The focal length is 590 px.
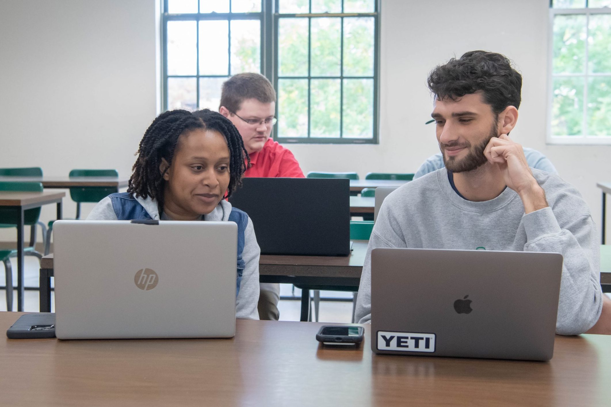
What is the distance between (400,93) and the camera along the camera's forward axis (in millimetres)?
5316

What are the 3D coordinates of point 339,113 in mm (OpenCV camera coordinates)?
(317, -842, 5484)

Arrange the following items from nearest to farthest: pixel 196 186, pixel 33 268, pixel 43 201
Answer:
pixel 196 186 → pixel 43 201 → pixel 33 268

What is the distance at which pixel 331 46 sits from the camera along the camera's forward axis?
5422 millimetres

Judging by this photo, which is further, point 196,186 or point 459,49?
point 459,49

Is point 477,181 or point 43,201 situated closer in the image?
point 477,181

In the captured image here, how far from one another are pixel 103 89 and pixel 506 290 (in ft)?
17.5

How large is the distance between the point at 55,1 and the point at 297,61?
2357 mm

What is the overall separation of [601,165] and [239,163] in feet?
15.1

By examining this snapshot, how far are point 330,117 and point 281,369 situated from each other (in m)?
4.74

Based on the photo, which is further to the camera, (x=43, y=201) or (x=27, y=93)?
(x=27, y=93)

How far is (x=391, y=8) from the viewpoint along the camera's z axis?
206 inches

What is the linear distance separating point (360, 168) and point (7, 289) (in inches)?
130

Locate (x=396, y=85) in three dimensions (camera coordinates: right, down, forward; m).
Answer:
(0.83, -1.07, 5.31)

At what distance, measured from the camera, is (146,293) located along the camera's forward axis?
0.97 m

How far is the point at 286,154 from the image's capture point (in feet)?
8.27

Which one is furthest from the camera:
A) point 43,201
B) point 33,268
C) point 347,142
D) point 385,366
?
point 347,142

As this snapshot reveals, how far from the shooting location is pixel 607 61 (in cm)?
521

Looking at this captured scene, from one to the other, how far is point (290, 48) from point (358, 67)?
0.66m

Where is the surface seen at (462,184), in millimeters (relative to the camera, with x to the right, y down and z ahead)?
(381, -46, 1422)

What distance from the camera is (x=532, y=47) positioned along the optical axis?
5129 millimetres

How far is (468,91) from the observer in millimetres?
1390

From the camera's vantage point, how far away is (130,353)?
0.94m
